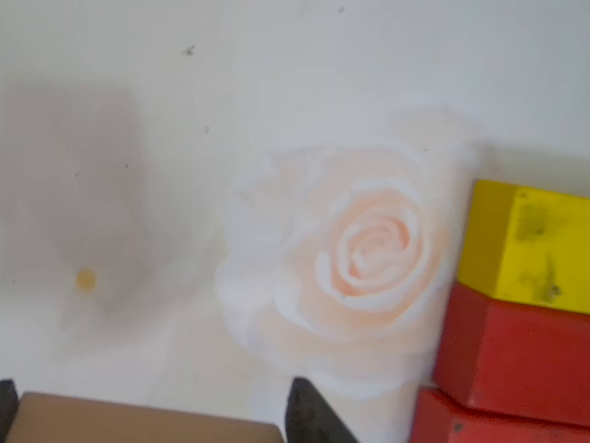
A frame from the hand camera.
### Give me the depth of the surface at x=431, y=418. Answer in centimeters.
about 15.7 cm

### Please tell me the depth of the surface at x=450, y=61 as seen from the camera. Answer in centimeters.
about 14.8 cm

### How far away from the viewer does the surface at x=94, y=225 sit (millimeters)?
about 119 mm

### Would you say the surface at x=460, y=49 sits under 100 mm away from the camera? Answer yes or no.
no

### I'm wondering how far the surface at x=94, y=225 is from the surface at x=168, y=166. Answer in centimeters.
about 2.8 cm

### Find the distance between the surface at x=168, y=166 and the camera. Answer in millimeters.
about 124 mm

